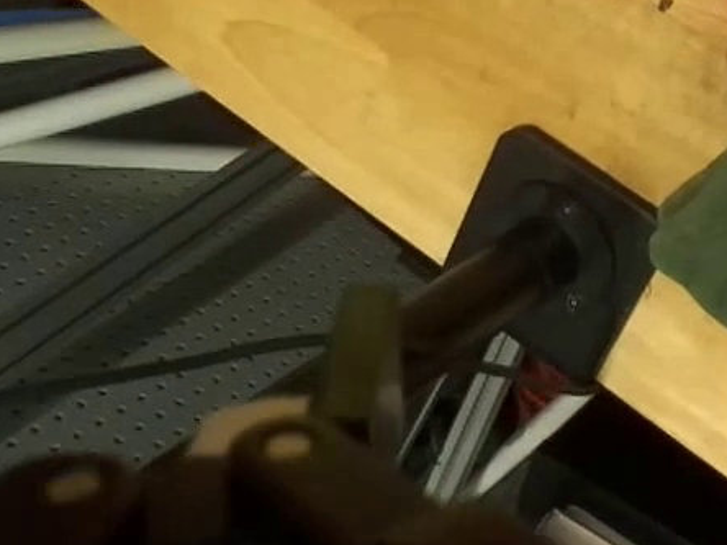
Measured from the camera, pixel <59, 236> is fifty-one inches away.
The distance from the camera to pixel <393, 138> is twenty inches.
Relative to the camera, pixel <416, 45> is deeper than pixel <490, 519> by fifteen inches.
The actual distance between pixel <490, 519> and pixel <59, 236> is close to forty-eight inches.
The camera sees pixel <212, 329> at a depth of fifty-one inches.
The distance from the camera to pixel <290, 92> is twenty-one inches.
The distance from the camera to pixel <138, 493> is four inches.
